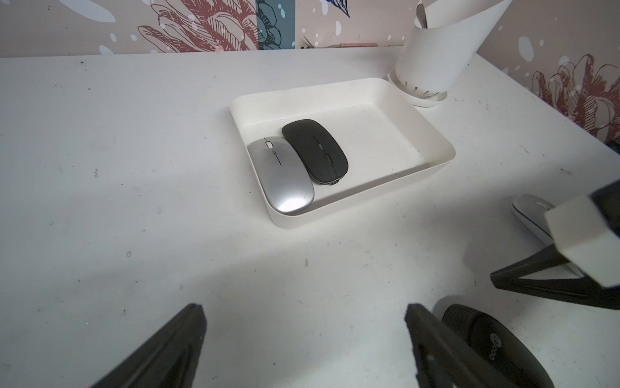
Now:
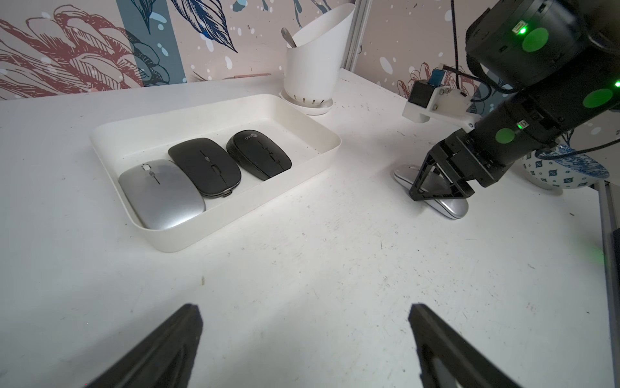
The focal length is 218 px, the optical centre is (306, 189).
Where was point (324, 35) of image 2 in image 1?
[470, 20]
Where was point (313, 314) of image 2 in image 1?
[396, 327]
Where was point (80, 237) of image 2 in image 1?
[219, 195]
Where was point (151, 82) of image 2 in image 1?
[265, 44]
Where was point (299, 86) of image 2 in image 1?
[416, 73]
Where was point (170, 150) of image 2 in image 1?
[284, 128]
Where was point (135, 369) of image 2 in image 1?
on the gripper
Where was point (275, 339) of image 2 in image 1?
[361, 337]
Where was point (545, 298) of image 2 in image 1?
out of view
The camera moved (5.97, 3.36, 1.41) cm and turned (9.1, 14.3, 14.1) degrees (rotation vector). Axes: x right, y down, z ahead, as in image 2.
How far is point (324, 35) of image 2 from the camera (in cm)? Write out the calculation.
In image 1: (470, 20)
Lens distortion: small, but non-square pixels can throw off triangulation
Estimated depth ≈ 36.0 cm
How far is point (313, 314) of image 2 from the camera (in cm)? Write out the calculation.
In image 1: (396, 327)
Lens distortion: small, but non-square pixels can throw off triangulation
Estimated depth ≈ 18.8 cm
